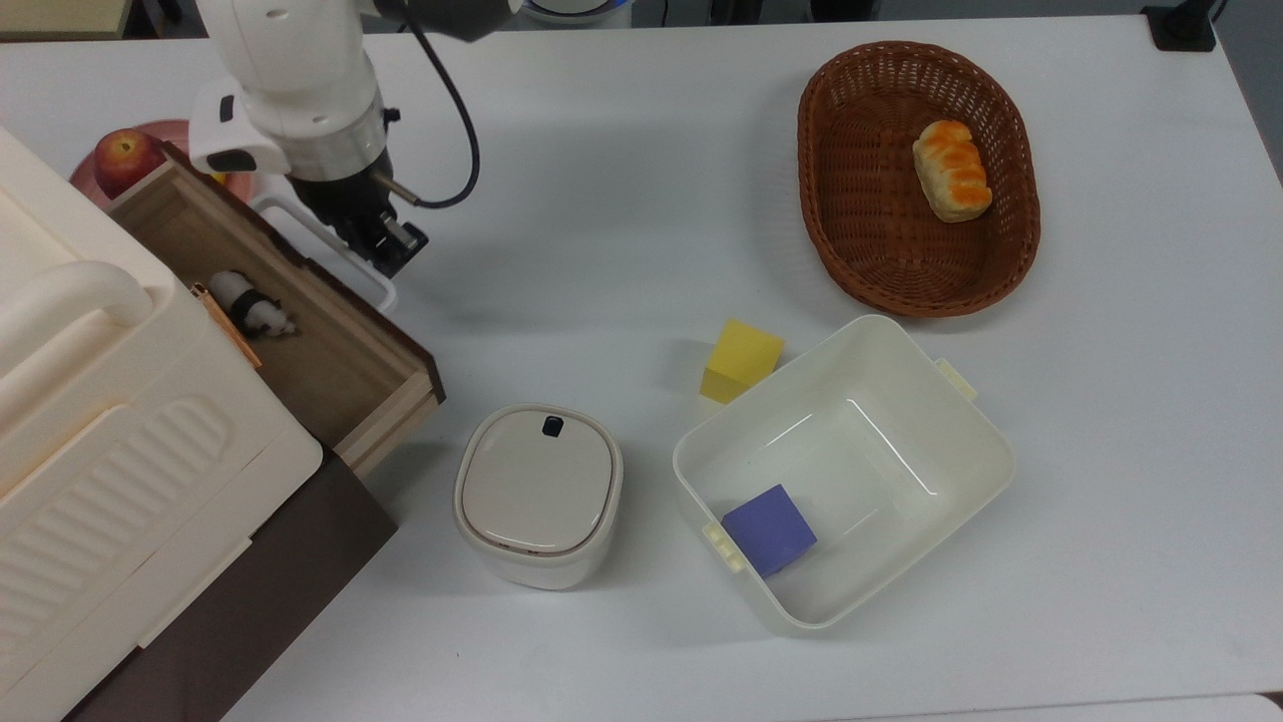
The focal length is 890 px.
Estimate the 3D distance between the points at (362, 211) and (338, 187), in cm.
3.7
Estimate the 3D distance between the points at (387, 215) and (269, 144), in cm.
12.5
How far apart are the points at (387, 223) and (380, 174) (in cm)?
5.0
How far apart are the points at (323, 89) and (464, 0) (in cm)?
10.2
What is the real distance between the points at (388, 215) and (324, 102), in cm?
14.7
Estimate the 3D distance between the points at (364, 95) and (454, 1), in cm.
8.5
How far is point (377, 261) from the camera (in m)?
0.751
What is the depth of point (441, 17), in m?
0.563
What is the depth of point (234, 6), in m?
0.478
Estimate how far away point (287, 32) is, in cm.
49.4
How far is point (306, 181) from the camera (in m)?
0.629
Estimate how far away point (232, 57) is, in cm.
51.2
